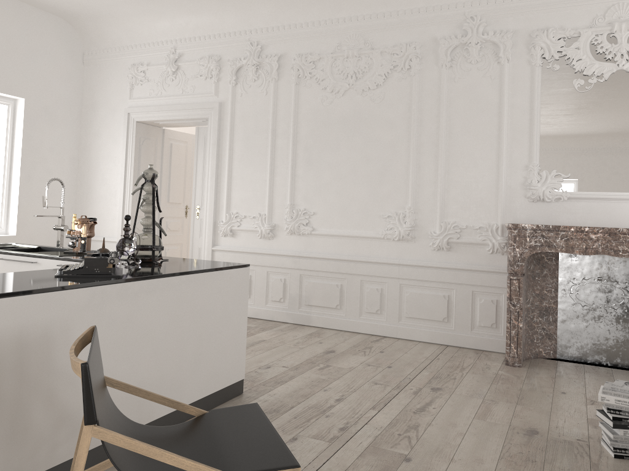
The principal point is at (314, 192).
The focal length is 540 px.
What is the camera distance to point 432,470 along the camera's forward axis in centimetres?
269

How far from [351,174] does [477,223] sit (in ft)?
4.70

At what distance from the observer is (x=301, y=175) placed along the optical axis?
6.22m

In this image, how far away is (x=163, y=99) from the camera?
23.4 feet

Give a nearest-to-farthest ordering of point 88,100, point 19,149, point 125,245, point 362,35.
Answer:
point 125,245 < point 362,35 < point 19,149 < point 88,100

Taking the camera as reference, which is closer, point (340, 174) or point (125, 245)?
point (125, 245)

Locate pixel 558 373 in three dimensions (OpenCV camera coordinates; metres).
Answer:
(2.04, 1.52, 4.54)

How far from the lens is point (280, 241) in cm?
629

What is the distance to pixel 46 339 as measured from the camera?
7.60 feet

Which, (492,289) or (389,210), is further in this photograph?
(389,210)

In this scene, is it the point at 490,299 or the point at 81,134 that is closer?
the point at 490,299

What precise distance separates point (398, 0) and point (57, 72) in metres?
4.74

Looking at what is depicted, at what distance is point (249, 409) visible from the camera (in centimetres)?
231

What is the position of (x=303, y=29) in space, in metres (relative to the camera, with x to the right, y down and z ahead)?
(-0.12, -1.88, 6.29)

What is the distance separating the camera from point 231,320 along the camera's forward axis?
3.57 metres

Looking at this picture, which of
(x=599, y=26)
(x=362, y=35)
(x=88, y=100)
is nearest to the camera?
(x=599, y=26)

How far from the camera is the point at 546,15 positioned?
518 cm

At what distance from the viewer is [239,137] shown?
6.61 m

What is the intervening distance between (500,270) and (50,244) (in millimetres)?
5813

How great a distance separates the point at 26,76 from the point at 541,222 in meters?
6.42

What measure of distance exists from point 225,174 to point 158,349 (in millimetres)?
3893

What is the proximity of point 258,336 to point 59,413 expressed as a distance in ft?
10.4

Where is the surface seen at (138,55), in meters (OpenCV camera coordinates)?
(-2.39, -1.86, 7.38)
